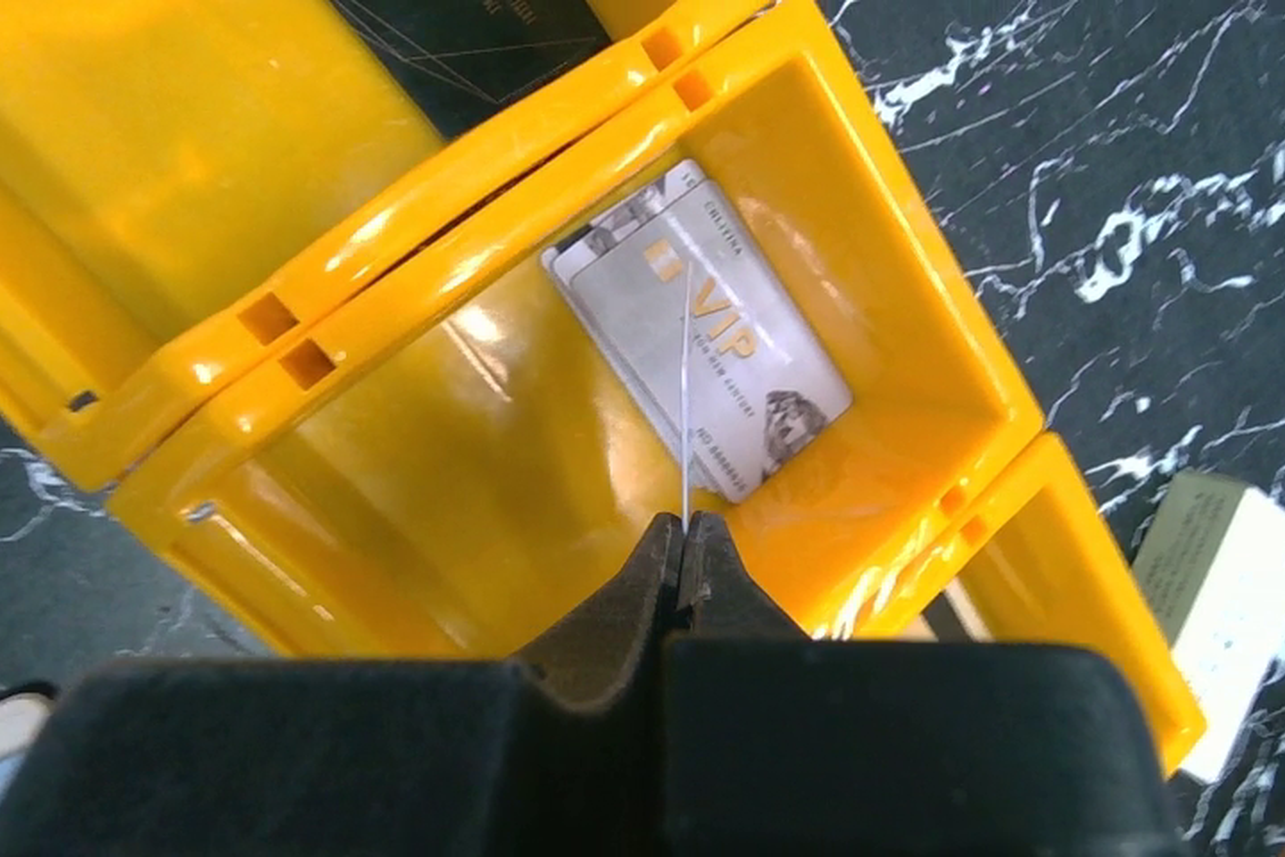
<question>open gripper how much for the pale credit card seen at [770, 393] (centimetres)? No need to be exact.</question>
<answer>about 6 centimetres</answer>
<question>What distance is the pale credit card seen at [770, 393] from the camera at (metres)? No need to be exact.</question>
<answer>about 0.24 metres</answer>
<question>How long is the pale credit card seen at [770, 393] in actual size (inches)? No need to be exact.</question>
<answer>about 4 inches</answer>
